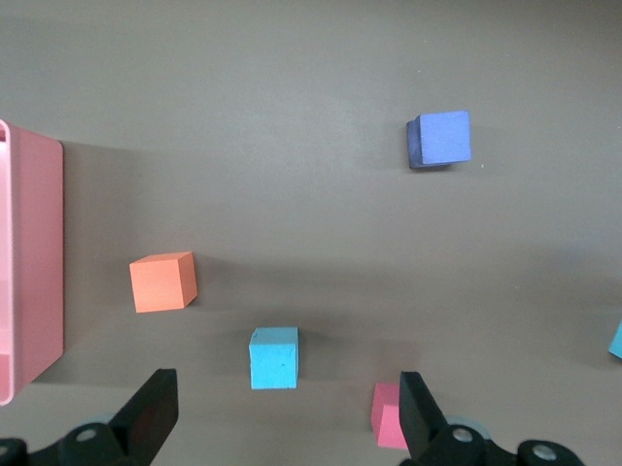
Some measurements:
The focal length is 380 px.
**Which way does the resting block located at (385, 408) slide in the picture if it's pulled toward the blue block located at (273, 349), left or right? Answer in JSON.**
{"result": "left"}

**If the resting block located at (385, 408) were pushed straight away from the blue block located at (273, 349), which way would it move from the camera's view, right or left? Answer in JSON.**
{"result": "right"}

